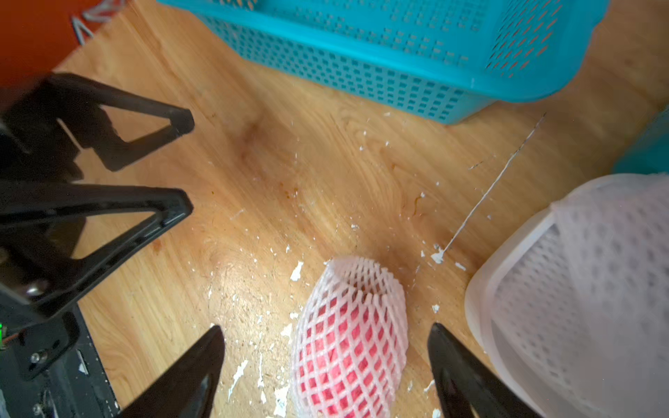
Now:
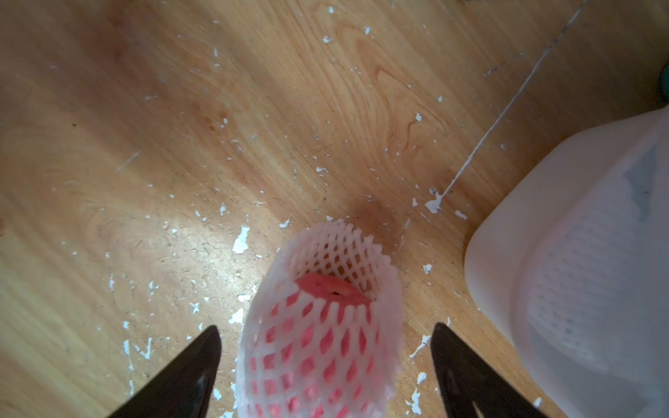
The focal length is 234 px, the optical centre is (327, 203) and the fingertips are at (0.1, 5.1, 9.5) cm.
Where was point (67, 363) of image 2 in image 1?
[168, 351]
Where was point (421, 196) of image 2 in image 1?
[427, 250]
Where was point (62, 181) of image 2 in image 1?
[198, 224]
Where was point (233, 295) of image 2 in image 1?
[286, 312]
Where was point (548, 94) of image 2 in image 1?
[520, 182]
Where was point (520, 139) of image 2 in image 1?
[502, 212]
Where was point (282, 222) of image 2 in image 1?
[326, 260]
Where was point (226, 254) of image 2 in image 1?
[286, 280]
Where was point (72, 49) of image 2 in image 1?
[221, 153]
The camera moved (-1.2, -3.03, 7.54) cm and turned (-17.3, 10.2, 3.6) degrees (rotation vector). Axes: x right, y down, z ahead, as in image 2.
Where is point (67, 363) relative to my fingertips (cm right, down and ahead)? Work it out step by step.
In image 1: (168, 351)
Lens distortion: small
Without the rotation = (168, 351) rotated by (17.3, -10.2, -3.6) degrees = (136, 289)
Disparity in y = 289 - 363 = -74 px
Pixels from centre = 289 - 203 = 86 px
Depth = (focal length * move down - pixels from centre * move ahead) / disparity = (234 * (-3.03) - 86 * 7.54) / (-74) = (-709.02 - 648.44) / (-74) = -1357.46 / (-74) = 18.3 cm
Right of the camera: about -20.3 cm
Down from the camera: about 11.7 cm
From the fingertips = (right, down, depth) - fingertips = (-20.3, 11.7, 18.3) - (0.1, 5.1, 9.5) = (-20.4, 6.6, 8.8) cm
If I closed now, would that point be between the fingertips? no
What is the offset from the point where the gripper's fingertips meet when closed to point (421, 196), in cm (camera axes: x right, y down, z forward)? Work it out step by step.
In image 1: (427, 250)
Lens distortion: small
Without the rotation = (427, 250) rotated by (17.3, -10.2, -3.6) degrees = (380, 173)
Disparity in x = 380 - 421 = -41 px
Pixels from centre = 380 - 327 = 53 px
Depth = (focal length * move right - pixels from centre * move ahead) / disparity = (234 * (-1.2) - 53 * 7.54) / (-41) = (-280.8 - 399.62) / (-41) = -680.42 / (-41) = 16.6 cm
Right of the camera = (x - centre x) * depth / focal length = (421 - 327) * 16.6 / 234 = 6.7 cm
Down from the camera = (y - centre y) * depth / focal length = (196 - 203) * 16.6 / 234 = -0.5 cm
From the fingertips = (right, down, depth) - fingertips = (6.7, -0.5, 16.6) - (0.1, 5.1, 9.5) = (6.6, -5.6, 7.1) cm
If I closed now, would that point be between the fingertips? no
